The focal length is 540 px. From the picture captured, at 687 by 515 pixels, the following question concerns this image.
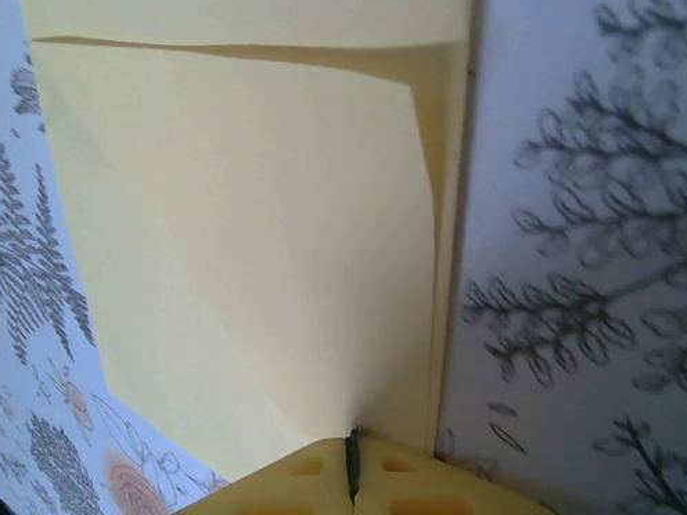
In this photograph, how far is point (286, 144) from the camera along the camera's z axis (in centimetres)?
7.9

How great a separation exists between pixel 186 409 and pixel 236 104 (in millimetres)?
77

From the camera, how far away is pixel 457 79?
0.060 meters

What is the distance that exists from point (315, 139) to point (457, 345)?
34 mm

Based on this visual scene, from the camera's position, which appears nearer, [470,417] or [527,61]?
[527,61]

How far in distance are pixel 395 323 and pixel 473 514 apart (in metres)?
0.026

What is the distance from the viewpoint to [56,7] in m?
0.103

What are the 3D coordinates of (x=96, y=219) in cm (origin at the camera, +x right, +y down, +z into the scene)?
(-5.6, -0.9, 12.2)

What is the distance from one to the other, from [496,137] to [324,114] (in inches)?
0.94

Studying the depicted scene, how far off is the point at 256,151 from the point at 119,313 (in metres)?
0.070

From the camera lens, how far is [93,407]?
0.165 m

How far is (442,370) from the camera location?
0.251 feet

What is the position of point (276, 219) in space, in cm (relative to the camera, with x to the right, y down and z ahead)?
(-1.1, -0.6, 8.5)

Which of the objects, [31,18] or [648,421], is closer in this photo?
[648,421]

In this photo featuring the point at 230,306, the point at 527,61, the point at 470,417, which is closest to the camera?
the point at 527,61

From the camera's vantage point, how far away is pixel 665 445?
61mm

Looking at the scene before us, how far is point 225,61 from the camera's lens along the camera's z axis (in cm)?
8.0

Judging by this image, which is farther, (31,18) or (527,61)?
(31,18)

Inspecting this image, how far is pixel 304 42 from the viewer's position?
0.232 feet

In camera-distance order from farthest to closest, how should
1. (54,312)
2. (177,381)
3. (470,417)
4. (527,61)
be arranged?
1. (54,312)
2. (177,381)
3. (470,417)
4. (527,61)

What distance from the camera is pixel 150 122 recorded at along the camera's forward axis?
0.097m

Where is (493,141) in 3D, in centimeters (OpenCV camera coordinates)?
(1.7, -1.3, 6.1)
